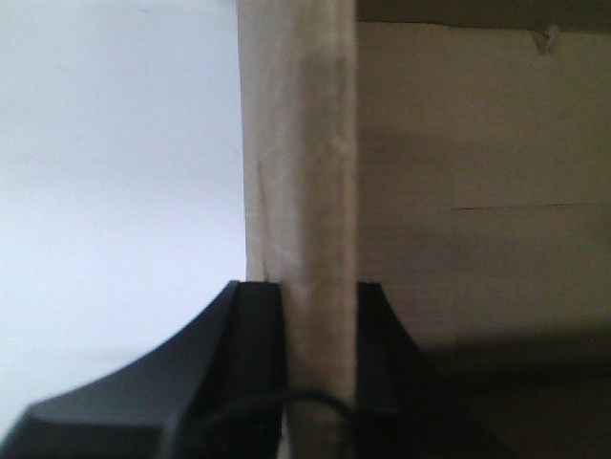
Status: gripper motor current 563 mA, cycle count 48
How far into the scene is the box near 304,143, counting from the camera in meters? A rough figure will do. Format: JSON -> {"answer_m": 0.08}
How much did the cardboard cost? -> Can't tell from the photo
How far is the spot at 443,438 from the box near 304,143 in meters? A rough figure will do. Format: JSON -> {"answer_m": 0.05}
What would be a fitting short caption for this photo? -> Gripper at a cardboard edge
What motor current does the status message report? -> 563 mA
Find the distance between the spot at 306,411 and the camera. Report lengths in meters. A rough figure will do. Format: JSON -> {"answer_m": 0.08}
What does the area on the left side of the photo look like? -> It is a plain, pale white area with nothing on it.
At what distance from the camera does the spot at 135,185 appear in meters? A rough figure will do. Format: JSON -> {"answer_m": 0.41}
